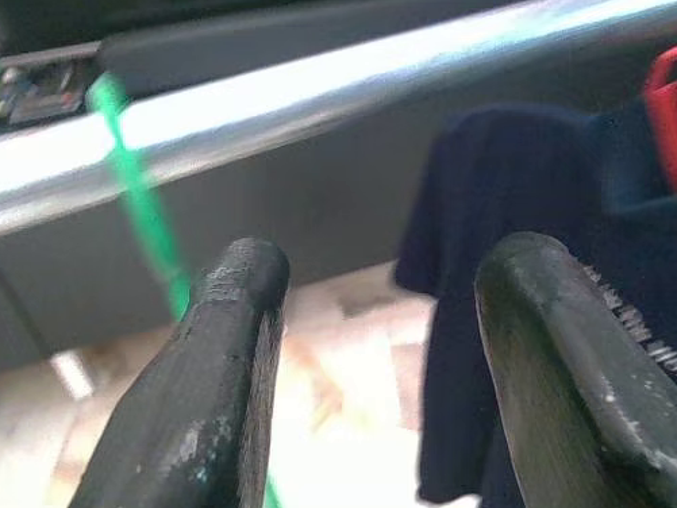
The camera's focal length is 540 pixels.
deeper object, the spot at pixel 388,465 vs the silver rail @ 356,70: spot at pixel 388,465
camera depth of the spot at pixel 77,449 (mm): 986
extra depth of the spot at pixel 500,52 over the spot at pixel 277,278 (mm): 57
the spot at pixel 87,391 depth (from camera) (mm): 1063
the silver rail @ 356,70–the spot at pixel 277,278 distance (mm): 73
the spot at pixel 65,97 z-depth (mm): 780
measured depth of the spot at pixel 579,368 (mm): 64
